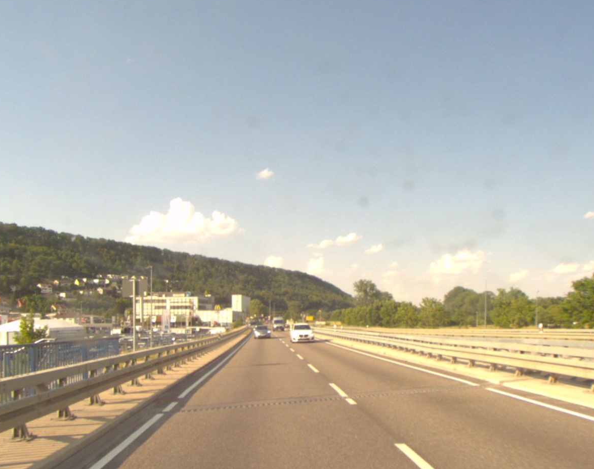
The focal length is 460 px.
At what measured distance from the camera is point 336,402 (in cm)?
1039

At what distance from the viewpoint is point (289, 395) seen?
1168cm

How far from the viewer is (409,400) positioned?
1041cm

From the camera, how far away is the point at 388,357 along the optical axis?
24.2 metres

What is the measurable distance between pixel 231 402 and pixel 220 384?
10.2ft

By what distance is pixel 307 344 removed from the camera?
37825 millimetres

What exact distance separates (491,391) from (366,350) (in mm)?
21027

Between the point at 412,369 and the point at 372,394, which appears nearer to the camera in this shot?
the point at 372,394

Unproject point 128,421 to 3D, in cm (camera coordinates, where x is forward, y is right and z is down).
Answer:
(726, -291, 317)

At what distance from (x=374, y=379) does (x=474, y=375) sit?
3.03m

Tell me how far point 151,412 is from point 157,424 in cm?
119

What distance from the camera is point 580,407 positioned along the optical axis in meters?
8.87

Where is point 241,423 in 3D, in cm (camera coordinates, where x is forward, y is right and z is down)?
(727, -95, 315)

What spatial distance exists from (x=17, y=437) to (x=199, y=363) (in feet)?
46.3

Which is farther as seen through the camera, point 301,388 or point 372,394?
point 301,388

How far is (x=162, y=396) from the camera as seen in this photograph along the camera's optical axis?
9865mm

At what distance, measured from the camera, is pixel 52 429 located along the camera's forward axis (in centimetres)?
640

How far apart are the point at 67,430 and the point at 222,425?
2418 millimetres

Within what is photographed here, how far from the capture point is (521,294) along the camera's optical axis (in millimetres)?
64355

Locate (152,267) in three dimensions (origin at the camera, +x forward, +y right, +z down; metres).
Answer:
(47.05, -15.16, 3.37)

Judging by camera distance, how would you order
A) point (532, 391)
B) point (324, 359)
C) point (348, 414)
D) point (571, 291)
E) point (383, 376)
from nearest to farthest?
point (348, 414), point (532, 391), point (383, 376), point (324, 359), point (571, 291)

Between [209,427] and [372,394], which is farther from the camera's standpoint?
[372,394]

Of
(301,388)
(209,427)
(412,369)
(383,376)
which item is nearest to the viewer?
(209,427)
